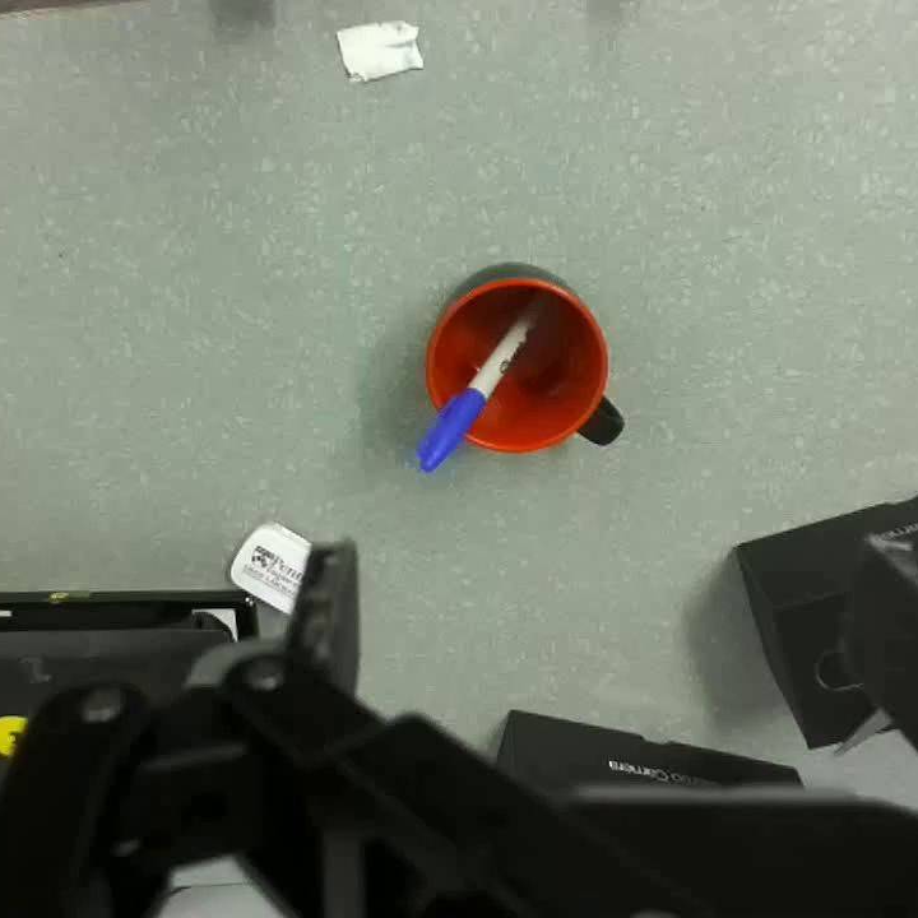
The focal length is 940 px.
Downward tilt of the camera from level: 66°
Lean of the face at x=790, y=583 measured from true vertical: 8°
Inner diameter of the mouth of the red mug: 0.085 meters
